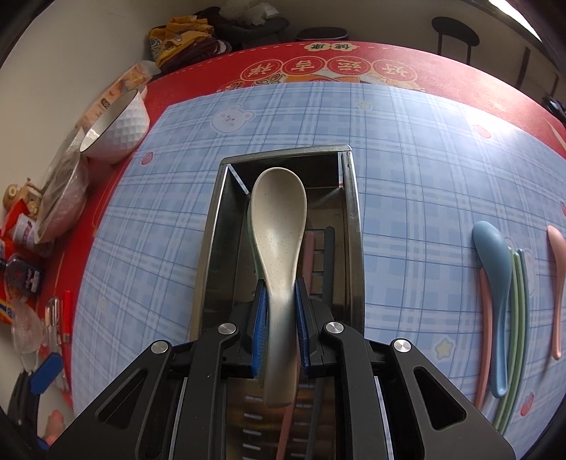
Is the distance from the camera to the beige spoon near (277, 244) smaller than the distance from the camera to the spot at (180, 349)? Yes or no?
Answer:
No
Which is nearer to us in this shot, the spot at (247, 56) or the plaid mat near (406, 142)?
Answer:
The plaid mat near (406, 142)
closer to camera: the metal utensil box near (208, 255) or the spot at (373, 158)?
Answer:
The metal utensil box near (208, 255)
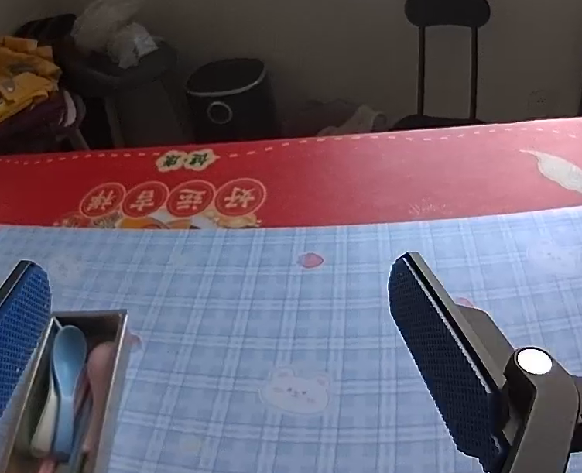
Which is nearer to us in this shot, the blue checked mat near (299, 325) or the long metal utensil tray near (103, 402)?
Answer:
The long metal utensil tray
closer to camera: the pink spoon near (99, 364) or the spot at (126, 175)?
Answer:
The pink spoon near (99, 364)
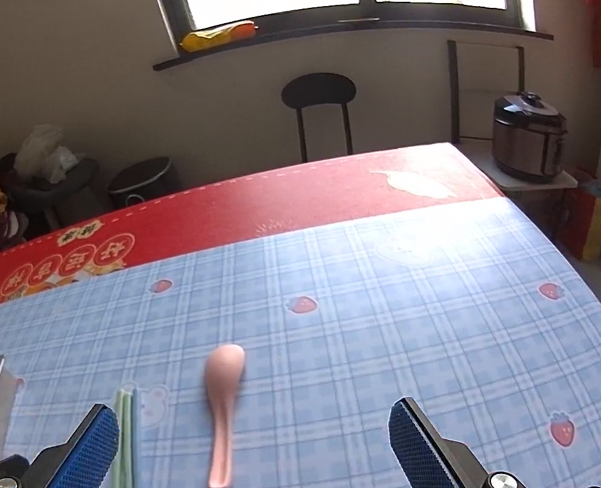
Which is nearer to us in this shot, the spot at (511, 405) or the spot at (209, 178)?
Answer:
The spot at (511, 405)
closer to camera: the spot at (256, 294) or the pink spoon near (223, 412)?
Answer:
The pink spoon near (223, 412)
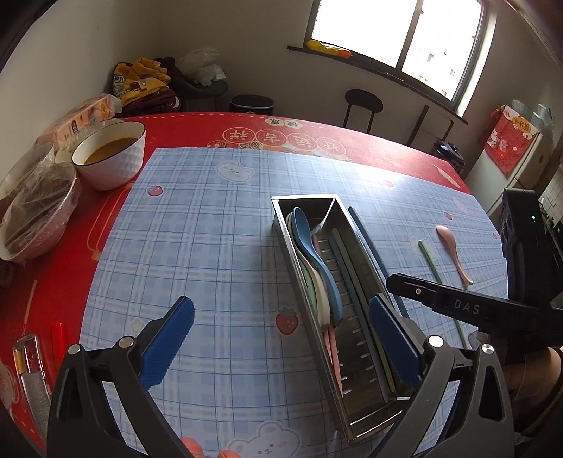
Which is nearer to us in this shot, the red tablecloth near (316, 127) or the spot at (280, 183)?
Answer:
The spot at (280, 183)
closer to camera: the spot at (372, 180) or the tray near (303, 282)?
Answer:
The tray near (303, 282)
